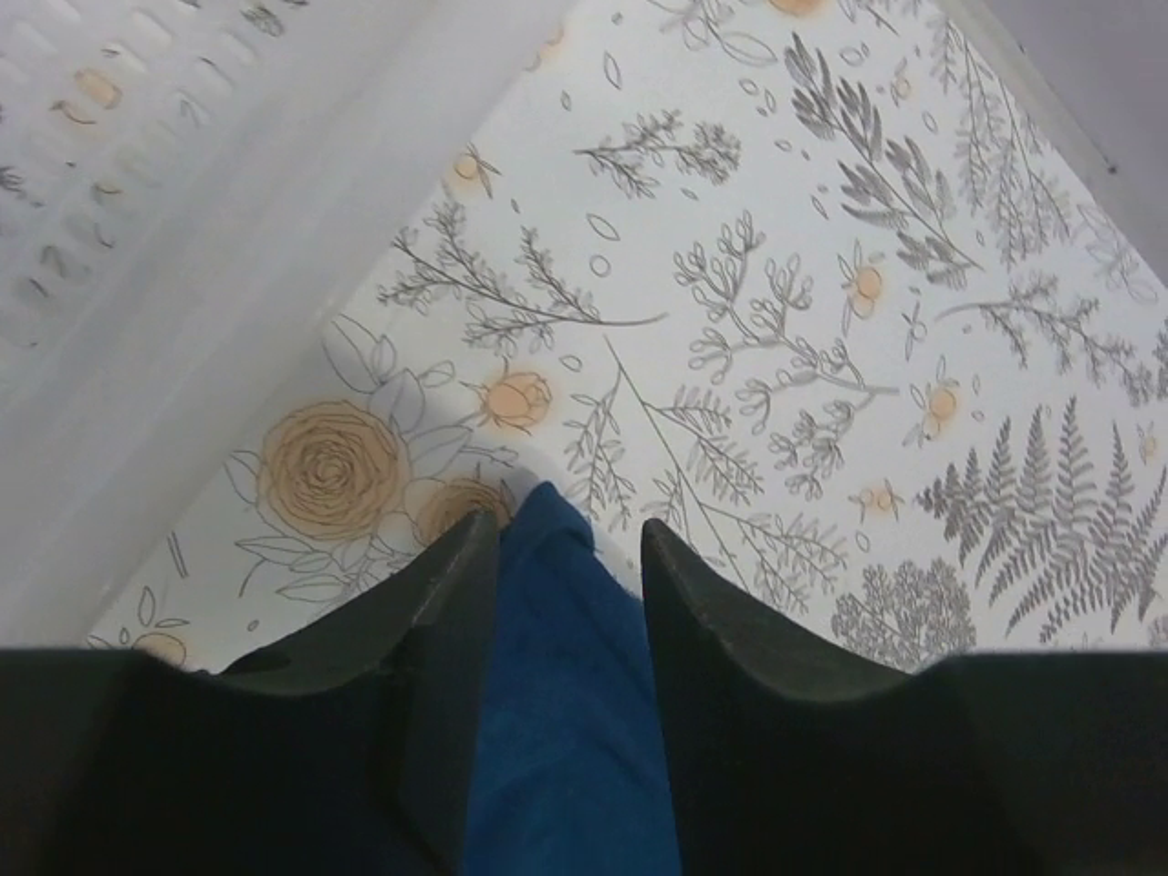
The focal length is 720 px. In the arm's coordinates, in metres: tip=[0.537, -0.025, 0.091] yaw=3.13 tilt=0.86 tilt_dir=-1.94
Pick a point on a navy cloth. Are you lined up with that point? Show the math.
Navy cloth: at (570, 792)
Where the gripper would land if lowered vertically: (479, 487)
Gap right in the image ≈ 0.027 m
Gap up in the image ≈ -0.098 m
Image right, in the arm's axes = (cos(yaw), sin(yaw)) = (cos(3.13), sin(3.13)) = (-1.000, 0.012)
Image up, in the arm's axes = (-sin(yaw), cos(yaw)) = (-0.012, -1.000)
Move = gap right × image right + gap up × image up = 0.027 × (-1.000, 0.012) + (-0.098) × (-0.012, -1.000) = (-0.026, 0.098) m
Goal = tip + move = (0.537, -0.025) + (-0.026, 0.098) = (0.511, 0.073) m
Distance to move = √((-0.026)² + 0.098²) = 0.101 m
Lined up (within 0.02 m)? 0.101 ≥ 0.02, so no
